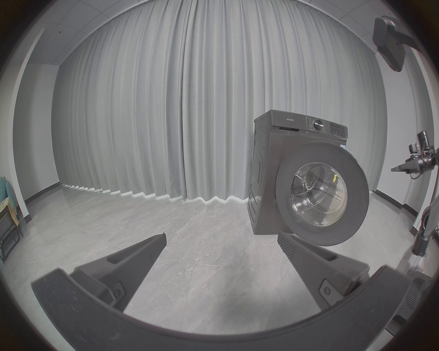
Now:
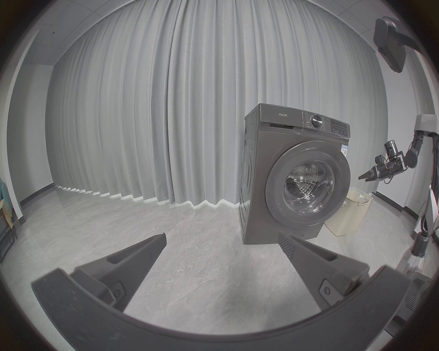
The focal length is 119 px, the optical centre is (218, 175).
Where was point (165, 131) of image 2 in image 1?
[179, 131]
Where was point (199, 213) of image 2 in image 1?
[211, 208]
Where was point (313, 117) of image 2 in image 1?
[315, 121]
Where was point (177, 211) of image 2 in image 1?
[190, 207]
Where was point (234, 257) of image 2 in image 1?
[247, 246]
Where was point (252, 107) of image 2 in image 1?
[261, 110]
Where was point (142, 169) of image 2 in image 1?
[155, 167]
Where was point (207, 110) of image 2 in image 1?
[219, 112]
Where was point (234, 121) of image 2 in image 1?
[243, 123]
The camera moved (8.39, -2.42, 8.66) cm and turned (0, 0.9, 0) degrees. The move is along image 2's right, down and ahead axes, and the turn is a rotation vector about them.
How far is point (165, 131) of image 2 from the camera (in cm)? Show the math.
Match in image 1: (179, 131)
Lens distortion: too large to triangulate
Estimated depth ≈ 94.8 cm
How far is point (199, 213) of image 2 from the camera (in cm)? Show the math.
Match in image 1: (211, 208)
Lens distortion: small
Without the rotation = (211, 208) rotated by (0, -0.9, 0) degrees = (209, 208)
Disparity in x = 209 − 199 = 10 px
Pixels from centre = 209 − 218 = -9 px
Depth = (focal length × move right − pixels from centre × move ahead) / disparity = (119 × 8.39 − (-9) × 8.66) / 10 = (998.41 − (-77.94)) / 10 = 1076.35 / 10 = 107.6 cm
